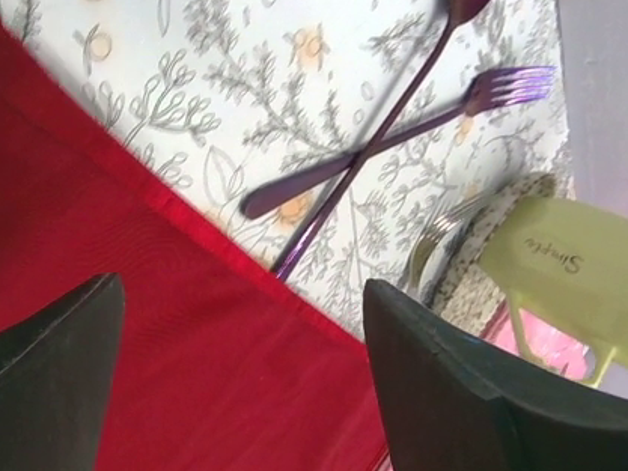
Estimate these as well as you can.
### By how much does the camera's distance to the spot at pixel [488, 69] exceed its distance to the spot at pixel [502, 381]? Use a full sentence.
From the viewpoint, the spot at pixel [488, 69] is farther than the spot at pixel [502, 381] by approximately 242 mm.

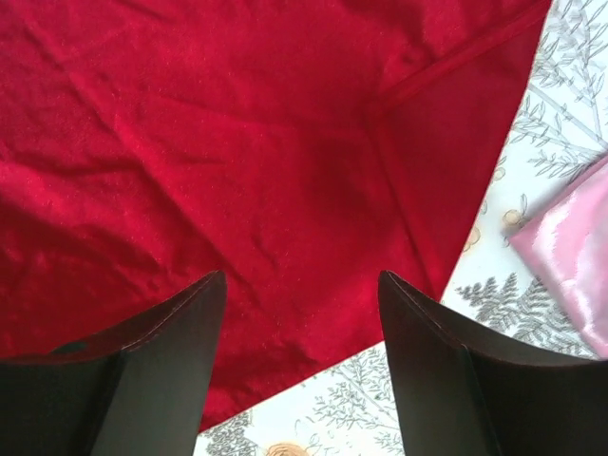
### By how much does the camera's distance to the spot at pixel [25, 242] exceed its distance to the spot at pixel [467, 129]? Use a full sentence.
From the viewpoint, the spot at pixel [25, 242] is farther than the spot at pixel [467, 129] by approximately 80 mm.

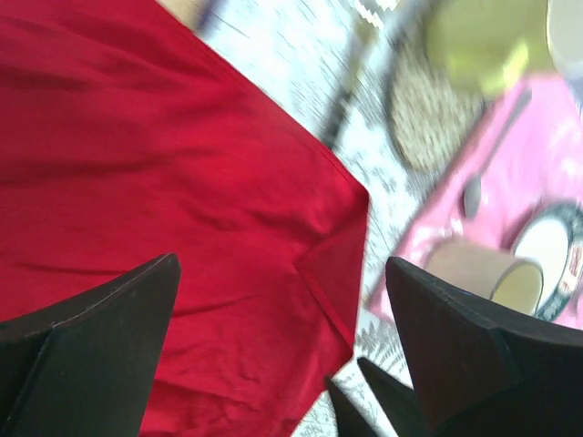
### By how much does the camera's distance to the spot at pixel [339, 134] exceed its distance to the spot at pixel [266, 37]? Use a full sentence.
From the viewpoint, the spot at pixel [339, 134] is farther than the spot at pixel [266, 37] by approximately 47 mm.

